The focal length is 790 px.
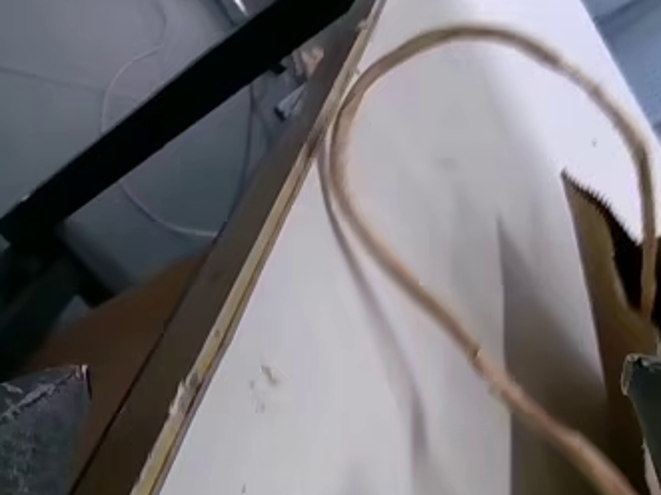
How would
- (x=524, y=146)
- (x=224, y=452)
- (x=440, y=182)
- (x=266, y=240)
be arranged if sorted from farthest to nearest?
(x=524, y=146)
(x=440, y=182)
(x=266, y=240)
(x=224, y=452)

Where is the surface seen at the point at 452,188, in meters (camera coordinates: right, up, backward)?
(0.034, 0.016, -0.227)

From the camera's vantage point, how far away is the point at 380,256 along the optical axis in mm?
171

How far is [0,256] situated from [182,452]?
0.94m

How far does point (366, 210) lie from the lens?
17.6 centimetres

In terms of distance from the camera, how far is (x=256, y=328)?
127mm

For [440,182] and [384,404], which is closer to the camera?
[384,404]

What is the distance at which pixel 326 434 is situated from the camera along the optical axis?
0.13 metres

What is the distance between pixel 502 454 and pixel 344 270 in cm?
5.8

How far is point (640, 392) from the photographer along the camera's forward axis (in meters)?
0.10

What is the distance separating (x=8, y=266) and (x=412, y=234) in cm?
87.6

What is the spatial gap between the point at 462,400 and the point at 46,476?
4.30 inches

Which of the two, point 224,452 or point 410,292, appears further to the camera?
point 410,292

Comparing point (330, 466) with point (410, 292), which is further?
point (410, 292)

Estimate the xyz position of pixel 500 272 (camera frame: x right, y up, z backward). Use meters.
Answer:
(0.049, -0.007, -0.229)

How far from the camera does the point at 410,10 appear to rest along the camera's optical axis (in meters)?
0.25

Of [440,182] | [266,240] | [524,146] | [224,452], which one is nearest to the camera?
[224,452]

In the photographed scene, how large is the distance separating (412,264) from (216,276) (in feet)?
0.19

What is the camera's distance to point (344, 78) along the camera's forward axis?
19.5cm

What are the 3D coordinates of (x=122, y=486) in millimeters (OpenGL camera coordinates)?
(-26, -30, -96)

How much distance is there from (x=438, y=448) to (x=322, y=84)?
9.2 centimetres

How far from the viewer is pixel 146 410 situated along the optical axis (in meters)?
0.11

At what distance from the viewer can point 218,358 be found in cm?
11.7
